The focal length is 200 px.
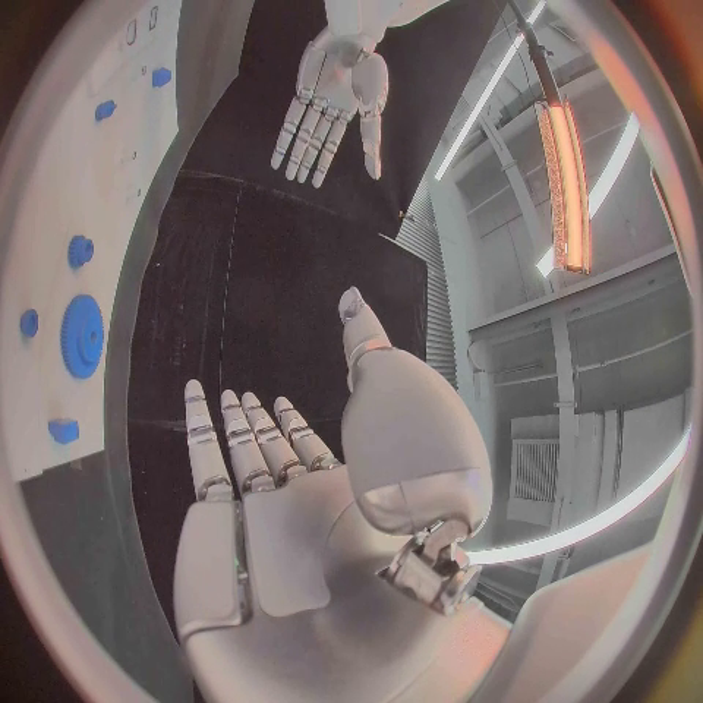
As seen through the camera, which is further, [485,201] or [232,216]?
[485,201]

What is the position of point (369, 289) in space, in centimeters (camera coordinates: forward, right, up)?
(89.4, 11.6, 23.0)

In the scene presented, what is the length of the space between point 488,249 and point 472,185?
2.699ft

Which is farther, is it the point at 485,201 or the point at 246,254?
the point at 485,201

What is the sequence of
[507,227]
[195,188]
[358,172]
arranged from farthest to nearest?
[507,227], [358,172], [195,188]

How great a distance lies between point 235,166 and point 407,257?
3.031 ft

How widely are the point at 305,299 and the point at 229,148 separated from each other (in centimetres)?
60.3

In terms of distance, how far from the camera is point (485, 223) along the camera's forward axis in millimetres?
2082

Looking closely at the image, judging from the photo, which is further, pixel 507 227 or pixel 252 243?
pixel 507 227

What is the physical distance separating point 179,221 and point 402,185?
3.553ft

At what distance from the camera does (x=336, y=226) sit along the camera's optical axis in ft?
2.682

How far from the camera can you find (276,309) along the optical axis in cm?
69.7

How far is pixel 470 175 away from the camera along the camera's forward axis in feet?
6.625

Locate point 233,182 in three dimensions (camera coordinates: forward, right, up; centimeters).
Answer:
(60.5, -44.4, 54.1)

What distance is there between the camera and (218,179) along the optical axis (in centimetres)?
57.2

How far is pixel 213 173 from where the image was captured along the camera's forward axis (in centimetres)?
54.6

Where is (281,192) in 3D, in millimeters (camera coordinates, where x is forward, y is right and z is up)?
(691, -259, 524)

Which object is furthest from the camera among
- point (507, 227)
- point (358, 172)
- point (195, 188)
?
point (507, 227)

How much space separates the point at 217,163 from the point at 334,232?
554mm

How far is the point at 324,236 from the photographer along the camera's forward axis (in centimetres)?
79.2

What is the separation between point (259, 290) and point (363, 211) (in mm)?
596

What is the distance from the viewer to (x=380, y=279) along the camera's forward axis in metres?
0.926

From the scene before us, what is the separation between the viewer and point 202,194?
0.548 meters
